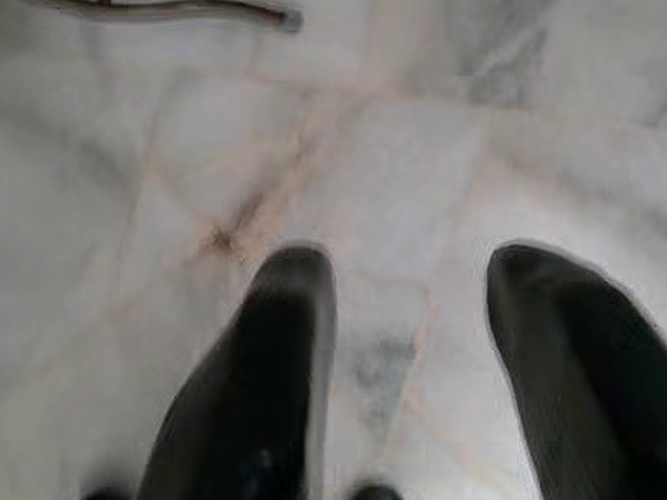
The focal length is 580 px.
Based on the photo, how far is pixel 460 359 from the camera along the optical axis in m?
0.659

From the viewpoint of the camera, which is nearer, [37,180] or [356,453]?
[356,453]

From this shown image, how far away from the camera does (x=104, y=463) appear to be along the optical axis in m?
0.679

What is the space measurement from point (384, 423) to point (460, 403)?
3.42 inches

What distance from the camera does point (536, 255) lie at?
0.092 meters

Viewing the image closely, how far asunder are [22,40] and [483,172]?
690mm

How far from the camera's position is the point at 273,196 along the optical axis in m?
0.719

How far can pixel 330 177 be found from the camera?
0.716 meters

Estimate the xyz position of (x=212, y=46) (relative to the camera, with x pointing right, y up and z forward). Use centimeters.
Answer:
(-16.7, 28.1, 79.0)

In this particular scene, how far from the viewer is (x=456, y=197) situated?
0.693 metres

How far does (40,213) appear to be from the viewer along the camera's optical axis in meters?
0.786

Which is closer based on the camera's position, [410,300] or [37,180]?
[410,300]

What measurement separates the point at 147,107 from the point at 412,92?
356 mm

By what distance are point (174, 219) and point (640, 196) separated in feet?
1.839

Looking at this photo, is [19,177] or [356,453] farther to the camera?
[19,177]

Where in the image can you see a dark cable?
(92, 6)

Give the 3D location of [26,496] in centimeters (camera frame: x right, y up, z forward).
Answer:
(-35.8, -28.7, 68.6)

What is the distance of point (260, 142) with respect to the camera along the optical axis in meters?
0.738
